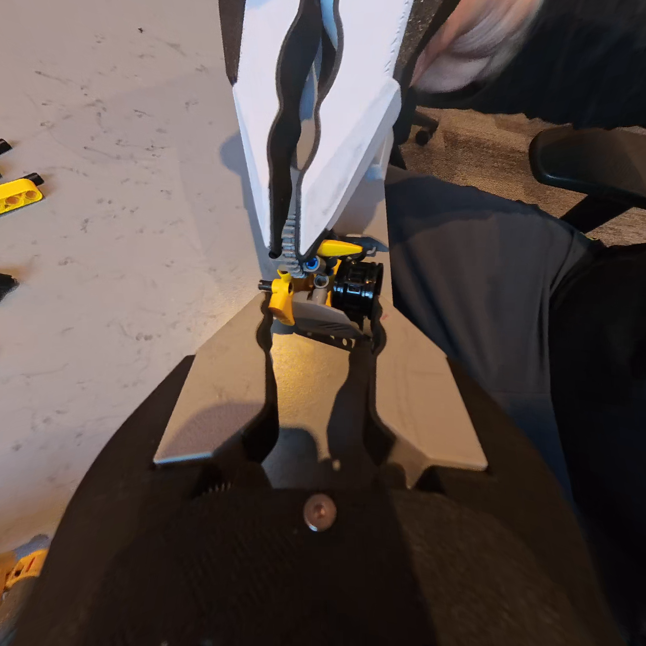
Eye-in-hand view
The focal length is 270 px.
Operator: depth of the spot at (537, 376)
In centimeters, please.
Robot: It's 27.2 cm away.
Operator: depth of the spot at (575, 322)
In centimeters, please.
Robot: It's 27.0 cm away.
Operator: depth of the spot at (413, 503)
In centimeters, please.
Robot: It's 5.1 cm away.
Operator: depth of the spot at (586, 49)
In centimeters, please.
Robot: It's 16.9 cm away.
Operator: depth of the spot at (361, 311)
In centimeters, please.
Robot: It's 13.5 cm away.
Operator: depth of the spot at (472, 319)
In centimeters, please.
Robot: It's 28.8 cm away.
